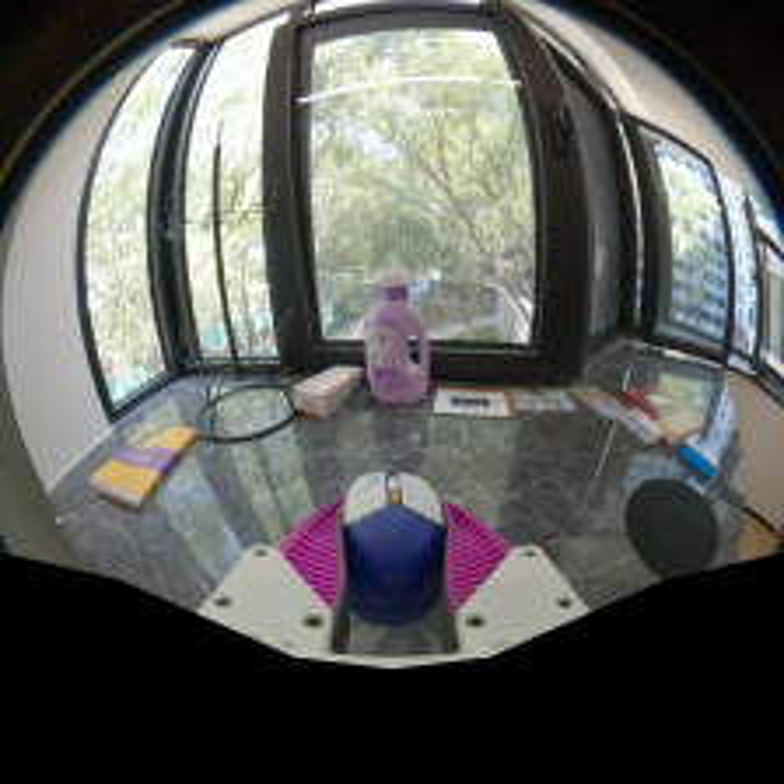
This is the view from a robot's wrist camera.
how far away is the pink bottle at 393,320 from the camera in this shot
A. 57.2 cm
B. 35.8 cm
A

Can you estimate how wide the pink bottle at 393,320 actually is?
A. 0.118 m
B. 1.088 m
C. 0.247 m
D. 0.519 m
A

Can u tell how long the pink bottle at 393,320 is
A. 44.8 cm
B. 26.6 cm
B

